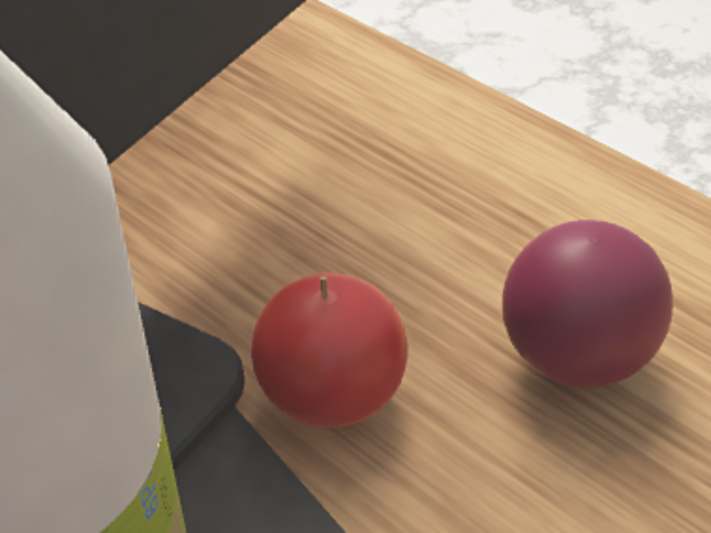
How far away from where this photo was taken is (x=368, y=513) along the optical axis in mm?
531

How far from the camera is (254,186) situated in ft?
2.245

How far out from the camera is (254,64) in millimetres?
764

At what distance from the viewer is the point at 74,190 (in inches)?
11.56
